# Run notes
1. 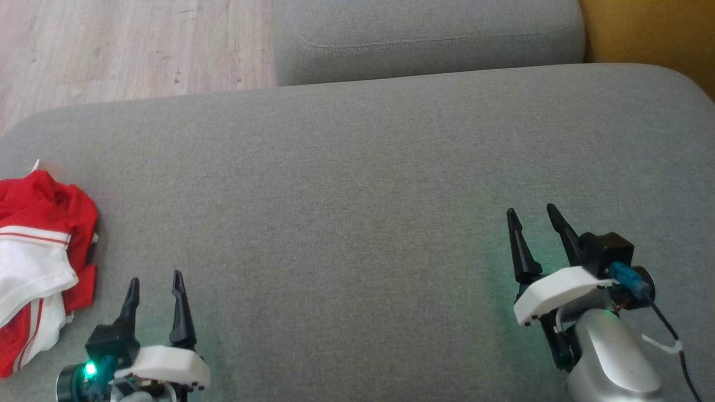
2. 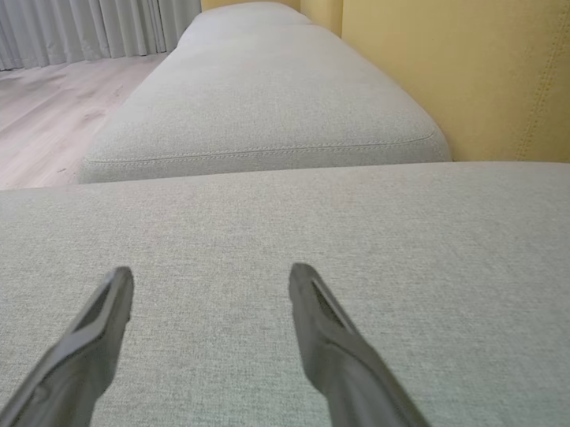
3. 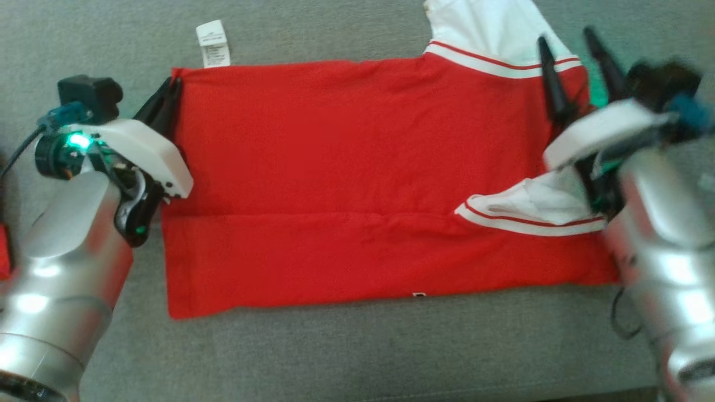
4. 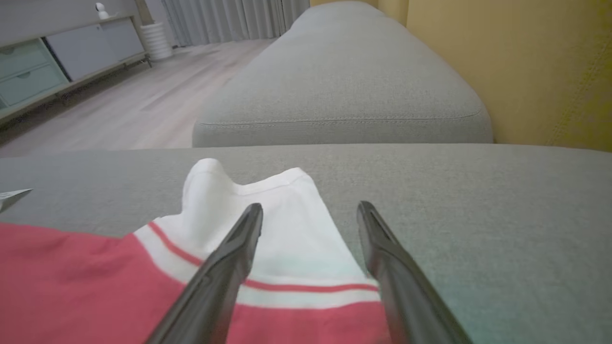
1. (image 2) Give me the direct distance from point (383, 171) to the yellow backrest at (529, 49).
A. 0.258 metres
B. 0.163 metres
A
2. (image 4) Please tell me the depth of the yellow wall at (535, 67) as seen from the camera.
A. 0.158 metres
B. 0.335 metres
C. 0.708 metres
B
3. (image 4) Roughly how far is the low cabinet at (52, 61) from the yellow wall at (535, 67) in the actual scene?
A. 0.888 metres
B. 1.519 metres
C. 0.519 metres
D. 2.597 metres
D
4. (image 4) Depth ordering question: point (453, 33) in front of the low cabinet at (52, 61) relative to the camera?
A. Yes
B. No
A
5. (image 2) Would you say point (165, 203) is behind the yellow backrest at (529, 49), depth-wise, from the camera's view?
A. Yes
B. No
B
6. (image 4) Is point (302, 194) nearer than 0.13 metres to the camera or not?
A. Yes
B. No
B
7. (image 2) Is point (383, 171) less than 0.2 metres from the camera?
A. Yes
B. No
B
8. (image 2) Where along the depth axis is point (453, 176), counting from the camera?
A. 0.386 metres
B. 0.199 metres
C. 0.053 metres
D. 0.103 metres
A
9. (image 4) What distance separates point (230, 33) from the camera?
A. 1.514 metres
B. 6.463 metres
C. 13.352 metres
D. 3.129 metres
D
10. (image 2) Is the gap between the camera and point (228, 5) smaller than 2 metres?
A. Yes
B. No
B
